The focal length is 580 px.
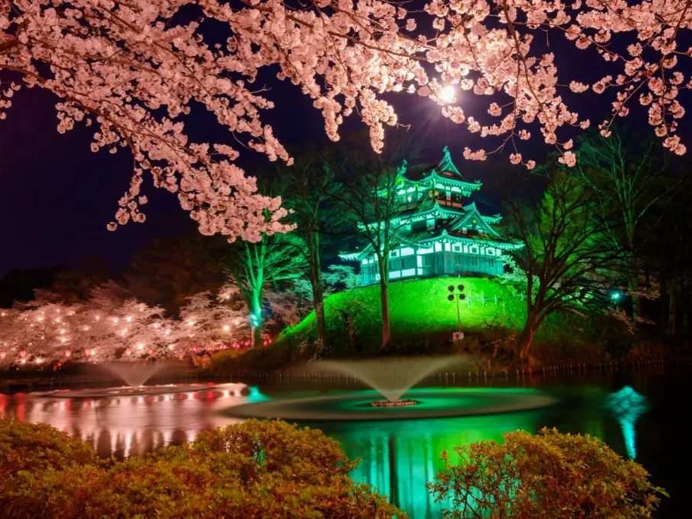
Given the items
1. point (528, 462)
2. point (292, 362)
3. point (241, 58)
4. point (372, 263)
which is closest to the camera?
point (528, 462)

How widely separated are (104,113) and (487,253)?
147ft

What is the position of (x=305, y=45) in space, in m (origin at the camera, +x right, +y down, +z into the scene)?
(-0.47, -2.50, 6.76)

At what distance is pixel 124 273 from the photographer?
55.7 m

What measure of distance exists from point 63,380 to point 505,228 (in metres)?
36.7

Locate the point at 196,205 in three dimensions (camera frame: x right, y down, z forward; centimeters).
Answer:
(-231, -83, 890)

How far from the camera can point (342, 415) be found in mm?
16703

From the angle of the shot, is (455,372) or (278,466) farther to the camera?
(455,372)

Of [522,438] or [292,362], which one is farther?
[292,362]

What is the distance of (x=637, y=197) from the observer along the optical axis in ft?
135

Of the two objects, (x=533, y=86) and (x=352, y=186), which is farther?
(x=352, y=186)

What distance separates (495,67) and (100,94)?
582cm

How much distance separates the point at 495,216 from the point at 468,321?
49.8 feet

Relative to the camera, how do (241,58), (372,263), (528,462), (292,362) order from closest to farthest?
(528,462) < (241,58) < (292,362) < (372,263)

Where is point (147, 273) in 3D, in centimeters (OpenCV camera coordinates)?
(-1865, 136, 5412)

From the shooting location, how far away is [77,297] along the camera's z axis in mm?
54442

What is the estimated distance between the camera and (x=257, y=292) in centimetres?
4564

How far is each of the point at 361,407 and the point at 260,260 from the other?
2831 centimetres

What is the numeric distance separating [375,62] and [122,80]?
424cm

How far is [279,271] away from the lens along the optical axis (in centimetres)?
4849

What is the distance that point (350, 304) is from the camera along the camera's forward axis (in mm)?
46785

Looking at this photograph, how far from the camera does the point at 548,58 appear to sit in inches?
277

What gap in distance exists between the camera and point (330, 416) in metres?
16.6
